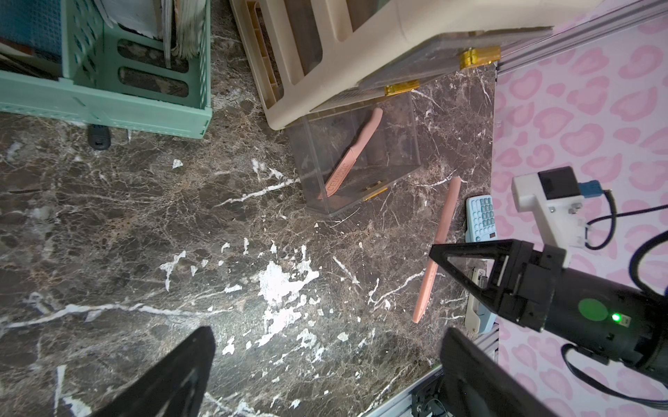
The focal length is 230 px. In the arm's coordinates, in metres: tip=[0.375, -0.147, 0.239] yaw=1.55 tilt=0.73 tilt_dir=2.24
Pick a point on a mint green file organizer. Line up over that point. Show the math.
Mint green file organizer: pixel (89, 96)
Spot straight below the gripper: (219, 248)
Error right in the picture ≈ -0.092 m
Error up in the picture ≈ 0.119 m
Picture right, in the arm's axes = (cos(yaw), sin(yaw)) = (cos(1.55), sin(1.55)) = (0.021, 1.000)
Picture up, in the arm's axes = (-sin(yaw), cos(yaw)) = (-1.000, 0.021)
Move = error right · picture right + error up · picture up = -0.092 · (0.021, 1.000) + 0.119 · (-1.000, 0.021) = (-0.121, -0.090) m
Goal = tip + move = (0.375, -0.147) + (-0.121, -0.090) = (0.254, -0.237) m
Distance to move = √((-0.121)² + (-0.090)²) = 0.151 m
Lined up before the move (within 0.02 m)? 0.151 ≥ 0.02, so no
